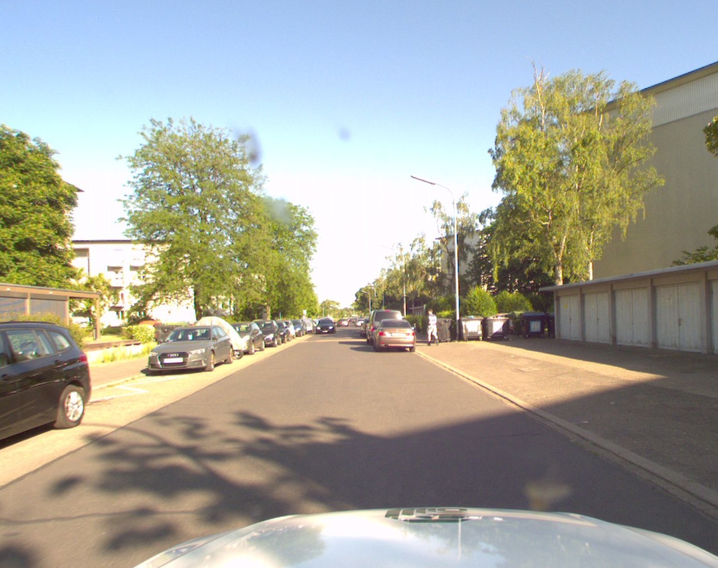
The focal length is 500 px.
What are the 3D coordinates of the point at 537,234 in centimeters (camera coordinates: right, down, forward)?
(1187, -319, 3227)

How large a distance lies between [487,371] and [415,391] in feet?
13.1

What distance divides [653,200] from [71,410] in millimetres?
35646

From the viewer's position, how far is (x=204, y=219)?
45346 mm

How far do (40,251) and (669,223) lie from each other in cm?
4040

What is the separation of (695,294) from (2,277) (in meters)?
35.5

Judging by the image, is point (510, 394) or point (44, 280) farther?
point (44, 280)

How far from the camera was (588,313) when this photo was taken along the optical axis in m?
22.3

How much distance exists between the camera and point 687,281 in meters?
15.3

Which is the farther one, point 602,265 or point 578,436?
point 602,265

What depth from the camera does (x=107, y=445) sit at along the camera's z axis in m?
6.82

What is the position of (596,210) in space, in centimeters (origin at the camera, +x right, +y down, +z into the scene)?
(1478, -450, 2996)

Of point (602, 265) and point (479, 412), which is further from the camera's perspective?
point (602, 265)

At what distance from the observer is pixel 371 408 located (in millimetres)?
8433

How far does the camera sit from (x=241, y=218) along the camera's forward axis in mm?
45407

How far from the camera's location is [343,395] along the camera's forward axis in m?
10.1

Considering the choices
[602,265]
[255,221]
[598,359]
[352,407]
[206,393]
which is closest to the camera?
[352,407]

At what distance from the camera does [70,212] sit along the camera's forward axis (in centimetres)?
3697

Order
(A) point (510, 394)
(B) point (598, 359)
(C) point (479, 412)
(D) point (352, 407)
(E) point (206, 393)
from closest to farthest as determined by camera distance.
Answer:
(C) point (479, 412)
(D) point (352, 407)
(A) point (510, 394)
(E) point (206, 393)
(B) point (598, 359)

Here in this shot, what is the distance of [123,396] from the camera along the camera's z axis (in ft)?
37.9

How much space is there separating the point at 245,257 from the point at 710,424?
133 feet

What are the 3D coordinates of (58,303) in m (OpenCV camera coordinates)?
(-14.59, 1.08, 26.90)

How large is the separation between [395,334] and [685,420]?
51.6 feet
